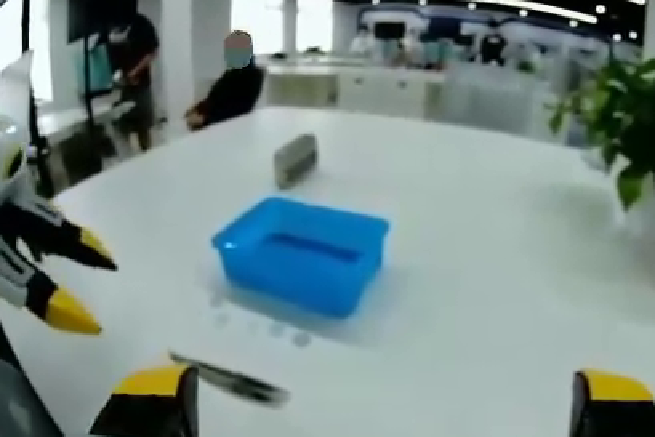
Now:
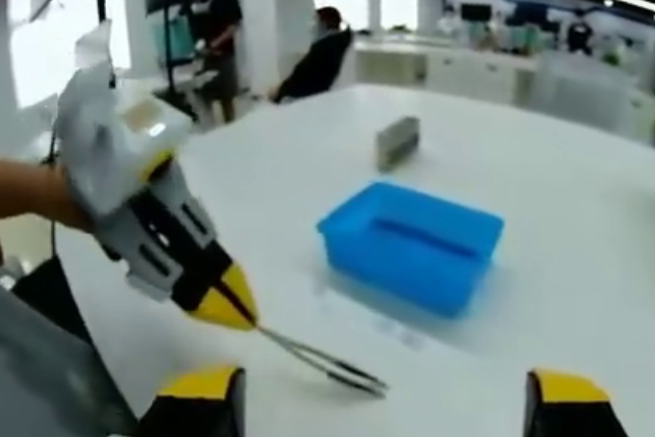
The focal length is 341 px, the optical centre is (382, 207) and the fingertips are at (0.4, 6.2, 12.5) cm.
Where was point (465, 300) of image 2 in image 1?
[355, 300]
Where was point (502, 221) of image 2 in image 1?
[387, 223]
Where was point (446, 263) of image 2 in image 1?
[336, 267]
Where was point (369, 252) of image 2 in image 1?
[263, 263]
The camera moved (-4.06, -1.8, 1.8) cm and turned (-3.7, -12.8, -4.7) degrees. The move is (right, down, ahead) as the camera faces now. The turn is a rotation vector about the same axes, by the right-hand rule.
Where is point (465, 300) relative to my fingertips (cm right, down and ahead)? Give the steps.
Match in image 1: (355, 300)
Lens distortion: too large to triangulate
Depth ≈ 29.1 cm
Right of the camera ≈ 7.4 cm
Down from the camera ≈ 8.3 cm
Offset = (right, down, depth) − fingertips = (7.4, 8.3, 29.1) − (0.4, 6.2, 12.5) = (7.0, 2.1, 16.6) cm
Would the fingertips close on that exact spot? no
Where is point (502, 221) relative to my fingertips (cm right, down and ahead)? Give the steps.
Match in image 1: (387, 223)
Lens distortion: too large to triangulate
Depth ≈ 35.4 cm
Right of the camera ≈ 13.0 cm
Down from the camera ≈ 1.6 cm
Offset = (right, down, depth) − fingertips = (13.0, 1.6, 35.4) − (0.4, 6.2, 12.5) = (12.6, -4.6, 22.9) cm
Would the fingertips close on that exact spot? no
